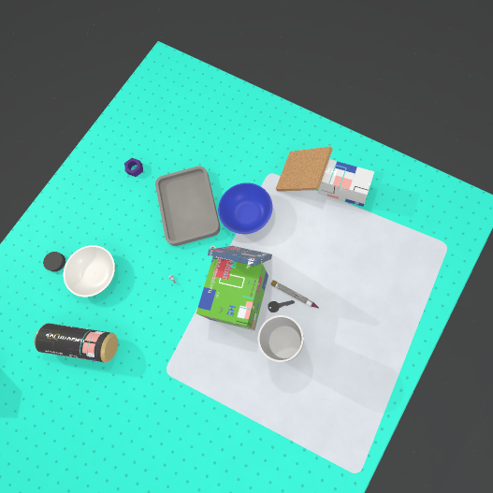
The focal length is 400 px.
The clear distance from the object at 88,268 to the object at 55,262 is 24 mm.
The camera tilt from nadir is 19°.
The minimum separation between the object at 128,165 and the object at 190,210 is 47 mm.
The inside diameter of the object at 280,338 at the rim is 66 mm.
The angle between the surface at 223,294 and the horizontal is 0°.
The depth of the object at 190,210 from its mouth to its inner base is 11 mm.
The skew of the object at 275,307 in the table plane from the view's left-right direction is 11°.
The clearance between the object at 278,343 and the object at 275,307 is 26 mm.
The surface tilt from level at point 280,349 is 1°.
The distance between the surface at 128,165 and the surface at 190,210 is 170 mm.
